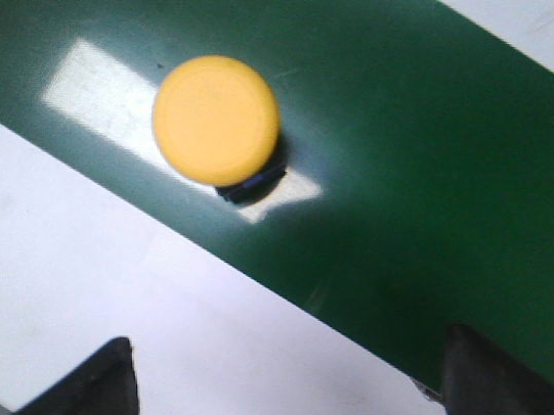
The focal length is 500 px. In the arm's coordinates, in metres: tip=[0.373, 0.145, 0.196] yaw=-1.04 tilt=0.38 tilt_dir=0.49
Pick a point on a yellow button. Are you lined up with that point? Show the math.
Yellow button: at (216, 109)
Where the gripper would land: (292, 309)
Error right in the image ≈ -0.022 m
Error up in the image ≈ 0.070 m
Image right, in the arm's axes = (cos(yaw), sin(yaw)) = (cos(-1.04), sin(-1.04)) = (0.506, -0.862)
Image up, in the arm's axes = (-sin(yaw), cos(yaw)) = (0.862, 0.506)
Move = error right · image right + error up · image up = -0.022 · (0.506, -0.862) + 0.070 · (0.862, 0.506) = (0.049, 0.054) m
Target = tip + move = (0.373, 0.145) + (0.049, 0.054) = (0.422, 0.199) m
Length of the move = √(0.049² + 0.054²) = 0.073 m
Lined up (within 0.02 m)? 0.073 ≥ 0.02, so no
